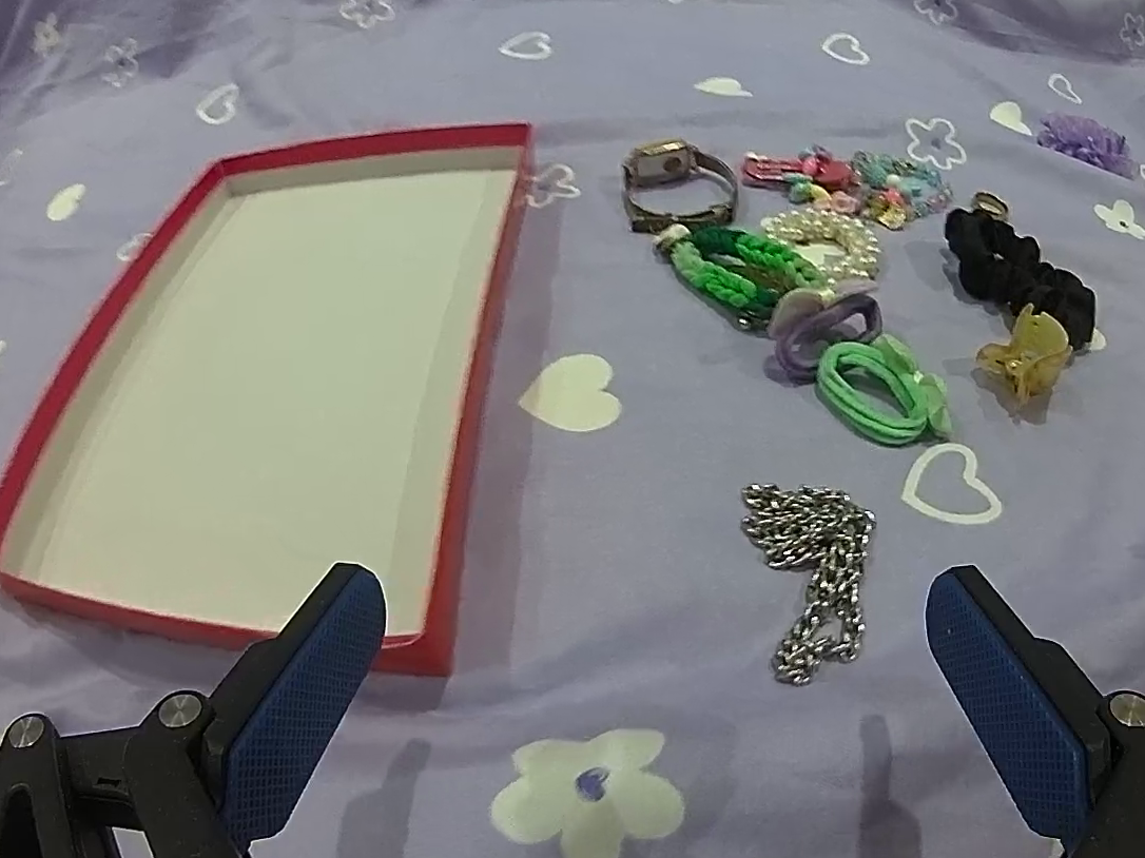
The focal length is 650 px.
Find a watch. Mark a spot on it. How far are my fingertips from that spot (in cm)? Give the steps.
Where the fingertips would meet: at (653, 556), depth ≈ 13.1 cm
Watch: at (671, 160), depth ≈ 33.8 cm
Forward = object depth - fingertip depth = 33.8 - 13.1 = 20.7 cm
Right of the fingertips ≈ 0.9 cm
Down from the fingertips ≈ -15.6 cm
Distance = √(forward² + right² + down²) = √(20.7² + 0.9² + (-15.6)²) = 25.9 cm
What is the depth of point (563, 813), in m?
0.121
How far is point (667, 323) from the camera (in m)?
0.268
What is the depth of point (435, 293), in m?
0.280
